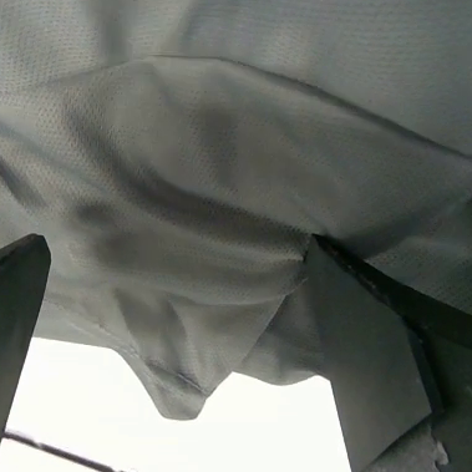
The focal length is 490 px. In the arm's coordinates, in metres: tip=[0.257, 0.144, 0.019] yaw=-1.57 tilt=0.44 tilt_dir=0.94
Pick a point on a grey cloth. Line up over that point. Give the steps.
Grey cloth: at (177, 82)
Spot straight below the gripper: (185, 235)
Gap right in the picture ≈ -0.003 m
Gap up in the picture ≈ 0.049 m
Picture right, in the arm's axes = (cos(yaw), sin(yaw)) = (cos(-1.57), sin(-1.57)) = (0.001, -1.000)
Picture up, in the arm's axes = (-sin(yaw), cos(yaw)) = (1.000, 0.001)
Move = gap right × picture right + gap up × picture up = -0.003 × (0.001, -1.000) + 0.049 × (1.000, 0.001) = (0.049, 0.003) m
New position = tip + move = (0.257, 0.144) + (0.049, 0.003) = (0.306, 0.147) m
Distance to move = √(0.049² + 0.003²) = 0.049 m
Lined up before the move (within 0.02 m)? 0.049 ≥ 0.02, so no
